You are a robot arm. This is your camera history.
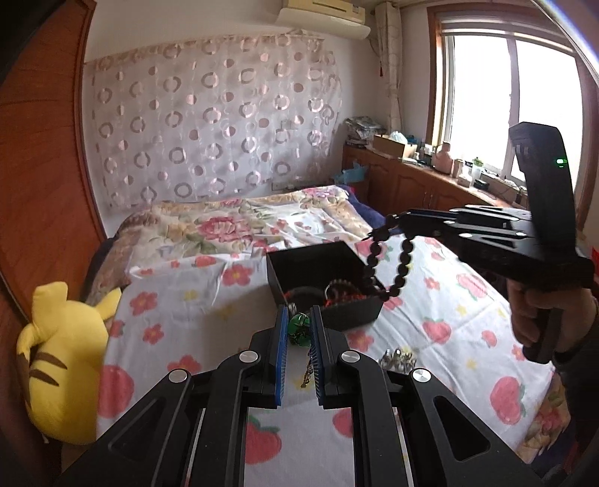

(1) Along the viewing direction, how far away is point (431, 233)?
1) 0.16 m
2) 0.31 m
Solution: 1
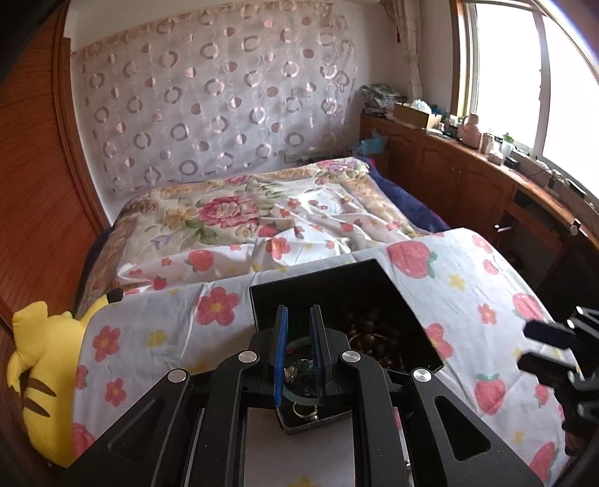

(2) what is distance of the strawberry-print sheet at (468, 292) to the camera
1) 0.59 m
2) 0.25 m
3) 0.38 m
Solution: 2
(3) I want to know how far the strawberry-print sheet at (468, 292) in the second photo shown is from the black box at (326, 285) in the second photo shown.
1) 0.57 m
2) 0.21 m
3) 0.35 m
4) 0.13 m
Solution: 2
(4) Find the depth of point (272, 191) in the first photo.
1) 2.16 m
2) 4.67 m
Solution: 1
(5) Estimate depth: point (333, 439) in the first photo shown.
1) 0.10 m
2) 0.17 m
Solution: 2
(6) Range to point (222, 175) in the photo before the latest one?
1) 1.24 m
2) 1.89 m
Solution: 2
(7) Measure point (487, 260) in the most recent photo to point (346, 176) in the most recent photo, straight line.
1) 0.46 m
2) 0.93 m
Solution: 2
